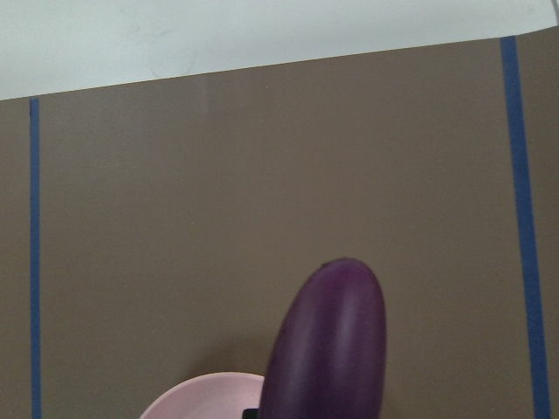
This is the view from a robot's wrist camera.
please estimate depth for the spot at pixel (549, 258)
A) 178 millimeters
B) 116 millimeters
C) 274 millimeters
C
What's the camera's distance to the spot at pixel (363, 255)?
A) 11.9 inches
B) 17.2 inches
A
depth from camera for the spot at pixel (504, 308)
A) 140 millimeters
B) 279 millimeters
B
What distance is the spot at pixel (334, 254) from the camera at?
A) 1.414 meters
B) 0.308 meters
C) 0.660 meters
B
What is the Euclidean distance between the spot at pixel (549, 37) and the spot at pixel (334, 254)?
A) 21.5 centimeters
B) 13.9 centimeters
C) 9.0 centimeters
A
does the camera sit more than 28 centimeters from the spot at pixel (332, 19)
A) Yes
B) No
A
